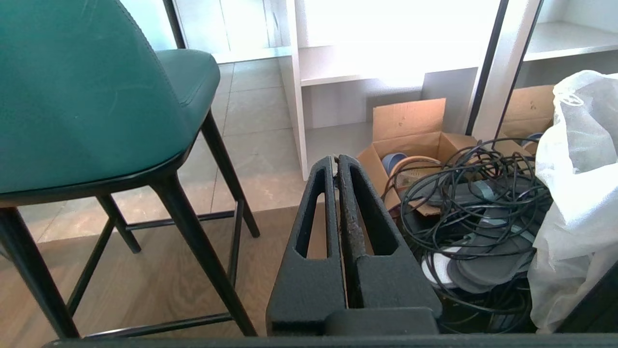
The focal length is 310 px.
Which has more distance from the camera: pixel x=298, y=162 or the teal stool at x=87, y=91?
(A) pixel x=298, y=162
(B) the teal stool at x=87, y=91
(A) pixel x=298, y=162
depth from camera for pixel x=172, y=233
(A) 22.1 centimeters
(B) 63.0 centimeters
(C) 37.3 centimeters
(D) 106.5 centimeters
(D) 106.5 centimeters
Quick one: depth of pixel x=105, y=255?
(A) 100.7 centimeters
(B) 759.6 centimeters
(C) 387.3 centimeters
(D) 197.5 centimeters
(A) 100.7 centimeters
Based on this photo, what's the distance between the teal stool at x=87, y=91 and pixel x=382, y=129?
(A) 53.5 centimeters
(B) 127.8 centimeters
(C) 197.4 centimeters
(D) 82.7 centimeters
(D) 82.7 centimeters
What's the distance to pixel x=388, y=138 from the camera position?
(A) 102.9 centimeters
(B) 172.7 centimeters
(A) 102.9 centimeters
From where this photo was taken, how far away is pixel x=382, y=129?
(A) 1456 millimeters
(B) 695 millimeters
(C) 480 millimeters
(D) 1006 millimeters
(D) 1006 millimeters
